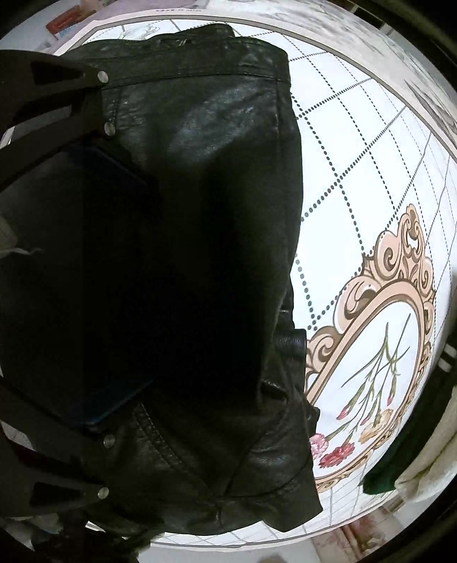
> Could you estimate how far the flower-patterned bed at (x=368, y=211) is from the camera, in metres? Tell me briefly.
Roughly 0.136 m.
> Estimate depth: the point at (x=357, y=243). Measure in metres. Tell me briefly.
The point at (x=357, y=243) sits about 0.139 m away.
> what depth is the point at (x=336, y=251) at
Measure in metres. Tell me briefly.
That's 0.138 m.
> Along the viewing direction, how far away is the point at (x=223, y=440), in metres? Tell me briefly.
Around 0.110 m.
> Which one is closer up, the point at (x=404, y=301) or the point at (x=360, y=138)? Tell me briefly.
The point at (x=360, y=138) is in front.
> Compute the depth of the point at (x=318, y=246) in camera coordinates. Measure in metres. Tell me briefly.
About 0.136 m from the camera.
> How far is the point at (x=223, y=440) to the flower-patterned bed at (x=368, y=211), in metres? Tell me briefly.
Somewhere around 0.198 m.
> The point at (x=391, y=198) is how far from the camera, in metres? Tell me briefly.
Depth: 0.137 m.
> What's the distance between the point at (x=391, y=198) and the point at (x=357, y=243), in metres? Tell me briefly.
About 0.068 m apart.
